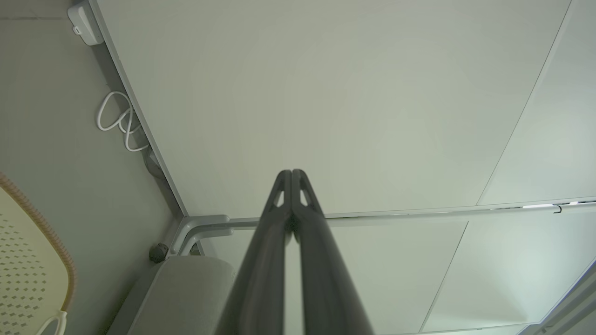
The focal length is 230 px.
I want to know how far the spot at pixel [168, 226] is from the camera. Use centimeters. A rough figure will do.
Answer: I'd say 91 centimeters.
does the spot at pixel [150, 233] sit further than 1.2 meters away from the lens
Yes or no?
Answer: No.
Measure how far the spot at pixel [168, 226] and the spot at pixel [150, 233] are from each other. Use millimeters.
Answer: approx 115 millimeters
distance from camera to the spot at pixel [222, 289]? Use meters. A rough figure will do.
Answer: The camera is 0.62 meters from the spot at pixel [222, 289].
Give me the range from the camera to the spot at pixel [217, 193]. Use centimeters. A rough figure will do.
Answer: Approximately 86 centimeters.
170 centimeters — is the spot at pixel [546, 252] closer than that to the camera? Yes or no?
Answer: Yes.
